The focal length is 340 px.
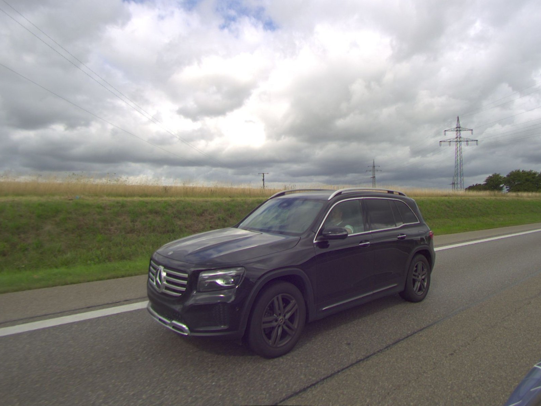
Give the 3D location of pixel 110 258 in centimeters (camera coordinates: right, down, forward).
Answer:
(-417, 139, 883)

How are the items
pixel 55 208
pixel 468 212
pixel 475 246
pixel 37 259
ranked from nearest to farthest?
pixel 37 259 < pixel 55 208 < pixel 475 246 < pixel 468 212

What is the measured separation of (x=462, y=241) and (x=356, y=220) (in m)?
10.4

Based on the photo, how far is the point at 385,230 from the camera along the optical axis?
4.54 meters

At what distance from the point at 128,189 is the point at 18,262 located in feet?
19.0

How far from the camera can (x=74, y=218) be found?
30.8 feet

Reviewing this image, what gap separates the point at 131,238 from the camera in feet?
32.0

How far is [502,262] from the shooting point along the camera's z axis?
26.5 ft

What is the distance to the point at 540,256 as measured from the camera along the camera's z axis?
351 inches

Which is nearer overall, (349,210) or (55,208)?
(349,210)

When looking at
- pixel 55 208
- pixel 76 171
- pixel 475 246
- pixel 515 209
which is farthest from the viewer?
pixel 515 209

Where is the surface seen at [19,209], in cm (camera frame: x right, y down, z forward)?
(-665, 16, 901)

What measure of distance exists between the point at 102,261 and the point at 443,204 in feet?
77.1

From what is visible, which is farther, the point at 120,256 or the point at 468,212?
the point at 468,212

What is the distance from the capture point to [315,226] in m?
5.89

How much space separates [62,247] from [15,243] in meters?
0.97

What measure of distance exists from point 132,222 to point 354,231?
324 inches

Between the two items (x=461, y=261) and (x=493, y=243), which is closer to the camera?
(x=461, y=261)

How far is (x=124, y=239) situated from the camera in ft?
31.8

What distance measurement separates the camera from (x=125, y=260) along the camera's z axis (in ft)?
29.0

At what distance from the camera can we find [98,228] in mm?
9581

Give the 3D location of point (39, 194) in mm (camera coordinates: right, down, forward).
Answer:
(-7693, -286, 11289)

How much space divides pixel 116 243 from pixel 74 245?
100 centimetres
